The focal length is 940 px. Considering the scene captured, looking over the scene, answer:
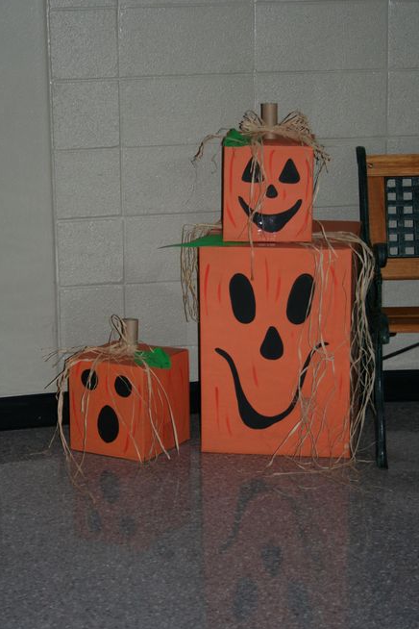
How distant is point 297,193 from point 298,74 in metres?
0.63

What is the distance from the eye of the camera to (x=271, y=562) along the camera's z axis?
208cm

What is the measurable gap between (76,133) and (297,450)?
3.97ft

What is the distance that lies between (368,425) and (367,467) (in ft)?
1.31

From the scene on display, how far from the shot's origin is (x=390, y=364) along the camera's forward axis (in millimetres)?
3308

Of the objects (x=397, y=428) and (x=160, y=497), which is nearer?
(x=160, y=497)

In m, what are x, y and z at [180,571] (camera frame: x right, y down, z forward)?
(-0.06, 0.56, 2.04)

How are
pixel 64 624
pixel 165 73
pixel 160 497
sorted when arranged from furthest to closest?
pixel 165 73
pixel 160 497
pixel 64 624

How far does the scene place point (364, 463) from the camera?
2702mm

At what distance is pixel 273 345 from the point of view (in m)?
2.69

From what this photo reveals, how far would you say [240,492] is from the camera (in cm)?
248

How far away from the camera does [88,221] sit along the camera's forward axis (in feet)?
9.99

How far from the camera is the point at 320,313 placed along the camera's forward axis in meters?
2.64

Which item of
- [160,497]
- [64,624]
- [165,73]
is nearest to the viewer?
[64,624]

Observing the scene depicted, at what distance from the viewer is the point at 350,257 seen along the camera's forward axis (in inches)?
103

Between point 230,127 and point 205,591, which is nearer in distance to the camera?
point 205,591

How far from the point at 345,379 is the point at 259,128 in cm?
76

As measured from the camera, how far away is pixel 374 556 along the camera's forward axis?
2107 millimetres

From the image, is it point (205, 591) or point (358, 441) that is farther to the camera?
point (358, 441)

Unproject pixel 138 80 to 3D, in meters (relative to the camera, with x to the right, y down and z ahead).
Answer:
(-0.22, -0.74, 2.99)

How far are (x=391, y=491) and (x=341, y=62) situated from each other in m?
1.42

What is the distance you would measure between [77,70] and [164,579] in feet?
5.47

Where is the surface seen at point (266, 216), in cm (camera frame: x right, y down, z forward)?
(16, -27, 264)
